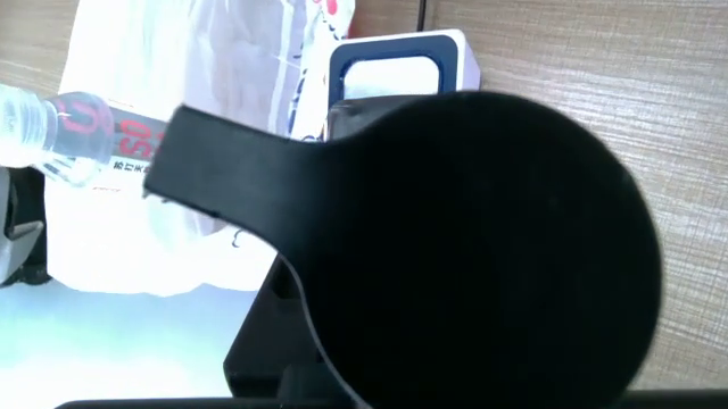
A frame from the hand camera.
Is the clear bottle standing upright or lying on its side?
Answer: It looks like it is lying on its side.
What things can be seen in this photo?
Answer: There is a large black object with a handle-like tab, a clear plastic bottle, a white plastic bag, and a white and dark blue device on a wood-grain surface.
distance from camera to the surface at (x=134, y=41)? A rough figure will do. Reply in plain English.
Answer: About 29 centimetres.
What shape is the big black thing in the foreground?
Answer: It is a broad rounded shape with a straight tab sticking out from one side, a bit like a paddle.
